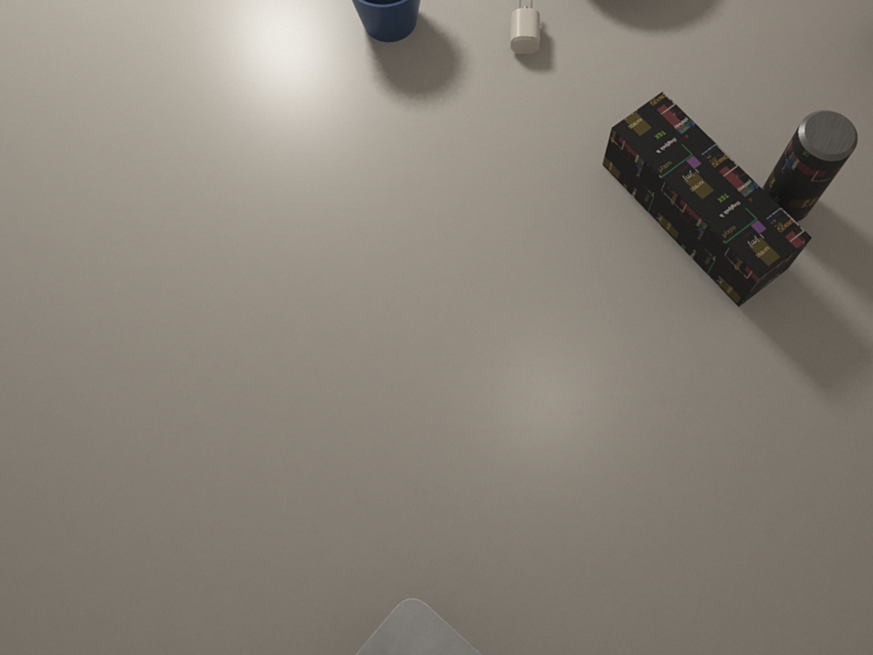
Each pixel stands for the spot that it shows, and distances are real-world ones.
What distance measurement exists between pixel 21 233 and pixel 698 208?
0.697 metres

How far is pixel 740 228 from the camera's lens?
35.25 inches

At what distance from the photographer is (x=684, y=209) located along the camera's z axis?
3.008 feet

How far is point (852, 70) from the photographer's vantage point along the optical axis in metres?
1.038

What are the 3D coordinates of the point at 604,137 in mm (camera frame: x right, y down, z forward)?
(181, -205, 1019)

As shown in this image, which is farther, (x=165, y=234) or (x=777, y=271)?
(x=165, y=234)

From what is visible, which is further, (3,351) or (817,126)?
(3,351)

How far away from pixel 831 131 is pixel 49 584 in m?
0.829

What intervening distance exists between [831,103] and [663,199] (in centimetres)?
24.7

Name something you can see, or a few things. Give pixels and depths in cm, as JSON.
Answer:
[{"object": "box", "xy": [703, 199], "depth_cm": 90.7}, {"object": "can", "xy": [811, 161], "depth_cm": 86.5}]

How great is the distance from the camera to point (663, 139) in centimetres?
93.2

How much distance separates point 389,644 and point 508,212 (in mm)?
456

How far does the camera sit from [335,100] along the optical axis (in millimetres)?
1047

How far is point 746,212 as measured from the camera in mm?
901

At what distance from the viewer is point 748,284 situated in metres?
0.902

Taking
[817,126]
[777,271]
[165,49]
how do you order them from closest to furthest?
1. [817,126]
2. [777,271]
3. [165,49]

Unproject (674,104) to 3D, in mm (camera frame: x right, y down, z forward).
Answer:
(238, -223, 945)

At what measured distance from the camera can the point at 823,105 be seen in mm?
1023
